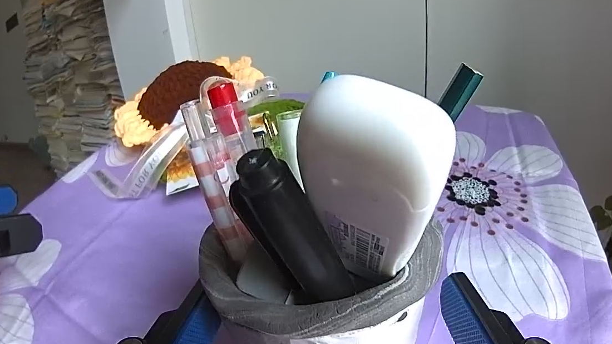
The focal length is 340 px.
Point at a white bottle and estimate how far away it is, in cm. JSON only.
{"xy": [375, 147], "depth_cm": 5.7}
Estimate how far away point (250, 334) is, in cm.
8.1
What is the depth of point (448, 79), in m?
0.62
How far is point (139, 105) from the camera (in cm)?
38.7
